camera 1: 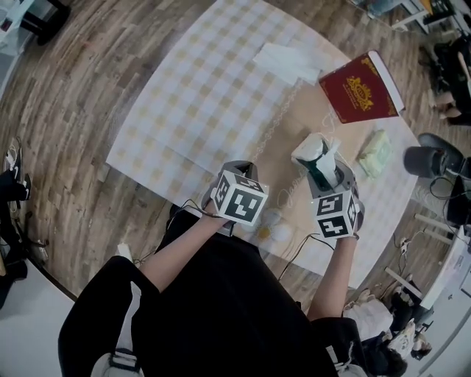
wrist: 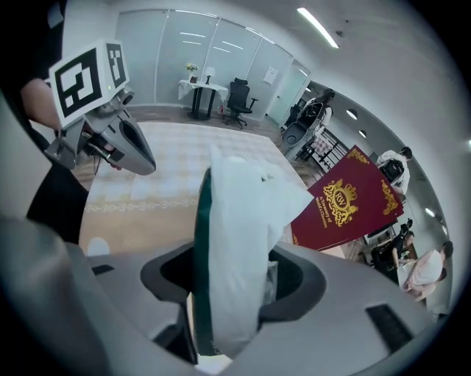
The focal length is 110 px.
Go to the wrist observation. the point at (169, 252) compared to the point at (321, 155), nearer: The point at (169, 252).
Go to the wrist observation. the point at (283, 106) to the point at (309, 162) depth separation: 0.65 m.
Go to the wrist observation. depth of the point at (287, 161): 0.57 m.
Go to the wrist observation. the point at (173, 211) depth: 0.23 m.
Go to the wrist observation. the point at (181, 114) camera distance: 2.11 m.
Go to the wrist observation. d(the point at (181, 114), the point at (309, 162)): 3.35 m.
